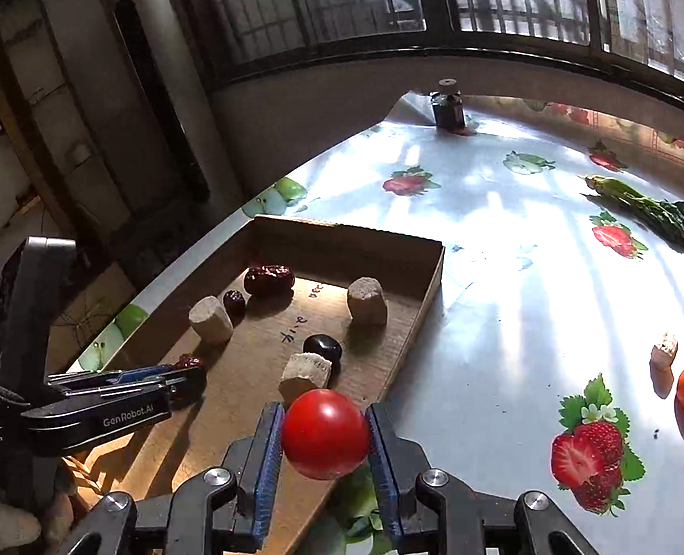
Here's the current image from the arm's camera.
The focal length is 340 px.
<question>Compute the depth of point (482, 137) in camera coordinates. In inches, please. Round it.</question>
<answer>about 21 in</answer>
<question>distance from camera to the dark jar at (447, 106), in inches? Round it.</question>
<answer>about 21 in</answer>
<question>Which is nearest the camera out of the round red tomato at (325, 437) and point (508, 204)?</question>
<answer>the round red tomato at (325, 437)</answer>
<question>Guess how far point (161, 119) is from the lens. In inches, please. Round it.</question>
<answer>about 60 in</answer>
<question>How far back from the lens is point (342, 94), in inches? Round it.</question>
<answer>about 54 in</answer>
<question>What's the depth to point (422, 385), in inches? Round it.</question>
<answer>about 8 in</answer>
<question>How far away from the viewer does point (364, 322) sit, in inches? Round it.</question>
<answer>about 10 in</answer>
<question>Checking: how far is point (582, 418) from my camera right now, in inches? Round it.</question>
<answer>about 6 in</answer>
